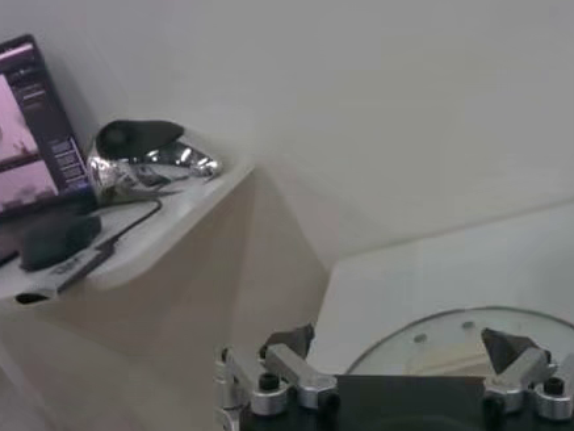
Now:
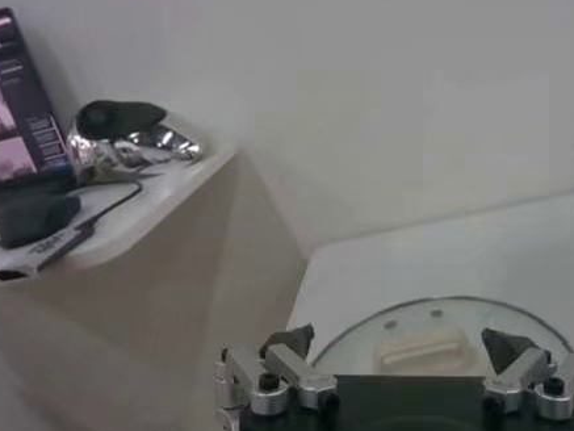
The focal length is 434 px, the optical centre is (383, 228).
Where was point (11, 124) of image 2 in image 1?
[33, 148]
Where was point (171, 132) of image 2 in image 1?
[189, 148]
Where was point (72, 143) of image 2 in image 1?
[92, 165]
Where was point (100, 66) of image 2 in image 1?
[118, 86]
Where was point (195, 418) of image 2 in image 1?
out of view
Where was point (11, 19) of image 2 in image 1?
[32, 45]
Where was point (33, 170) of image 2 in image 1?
[55, 192]
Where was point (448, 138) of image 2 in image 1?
[469, 143]
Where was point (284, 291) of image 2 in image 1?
[306, 306]
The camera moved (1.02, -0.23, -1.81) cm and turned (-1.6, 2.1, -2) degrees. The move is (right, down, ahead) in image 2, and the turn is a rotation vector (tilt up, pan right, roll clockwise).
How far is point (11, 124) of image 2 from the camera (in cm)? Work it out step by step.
In image 1: (33, 148)
Lens distortion: small
Corrected for the turn = (33, 148) rotated by (1.6, -2.1, 2) degrees = (7, 120)
Disparity in x = 7 - 11 = -4 px, too small to triangulate
Estimated depth ≈ 63.8 cm
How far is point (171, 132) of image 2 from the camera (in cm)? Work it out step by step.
In image 1: (189, 148)
Lens distortion: small
Corrected for the turn = (189, 148) rotated by (1.6, -2.1, 2) degrees = (172, 127)
Disparity in y = 127 - 132 = -5 px, too small to triangulate
Estimated depth ≈ 60.3 cm
